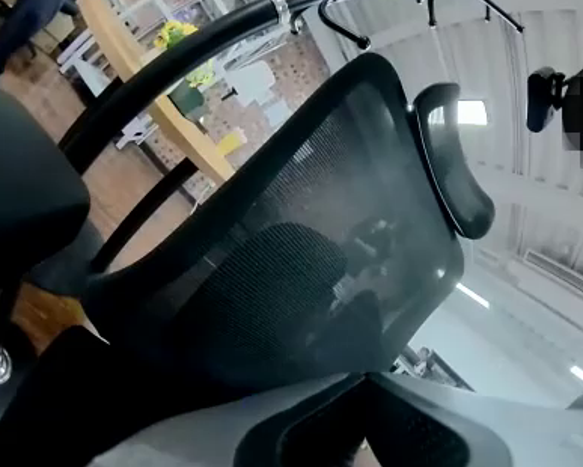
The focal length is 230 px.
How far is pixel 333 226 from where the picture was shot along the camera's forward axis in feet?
0.921

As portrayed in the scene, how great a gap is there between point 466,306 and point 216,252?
4080mm

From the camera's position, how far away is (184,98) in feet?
1.926

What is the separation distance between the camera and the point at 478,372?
2203mm

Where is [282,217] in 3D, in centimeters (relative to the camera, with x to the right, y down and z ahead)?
(-1.0, -1.7, 25.1)

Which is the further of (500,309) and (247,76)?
(500,309)

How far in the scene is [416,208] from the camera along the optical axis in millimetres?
341

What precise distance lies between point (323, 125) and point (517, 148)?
2089 millimetres

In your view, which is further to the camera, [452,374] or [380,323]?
[452,374]

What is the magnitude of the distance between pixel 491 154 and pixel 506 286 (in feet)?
5.568

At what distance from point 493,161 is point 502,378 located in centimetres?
303.9

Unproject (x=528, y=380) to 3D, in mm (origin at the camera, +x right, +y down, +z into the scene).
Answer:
(3135, 2057, 1644)

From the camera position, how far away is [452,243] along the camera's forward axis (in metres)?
0.385

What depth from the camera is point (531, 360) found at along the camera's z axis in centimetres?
171.1

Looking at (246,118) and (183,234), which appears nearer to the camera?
(183,234)

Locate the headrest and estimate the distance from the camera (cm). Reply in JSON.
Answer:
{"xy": [452, 161], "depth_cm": 34.7}

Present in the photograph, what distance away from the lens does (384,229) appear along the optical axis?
1.042 ft

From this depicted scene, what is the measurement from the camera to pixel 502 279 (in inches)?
76.26
